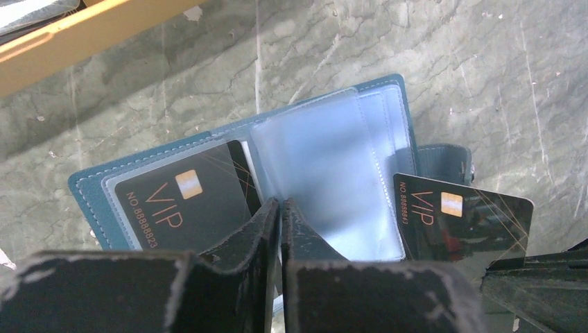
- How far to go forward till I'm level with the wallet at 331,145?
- 0.7 in.
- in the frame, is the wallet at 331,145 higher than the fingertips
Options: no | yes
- yes
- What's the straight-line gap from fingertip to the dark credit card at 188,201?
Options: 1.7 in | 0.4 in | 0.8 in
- 1.7 in
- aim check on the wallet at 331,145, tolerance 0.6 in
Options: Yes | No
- No
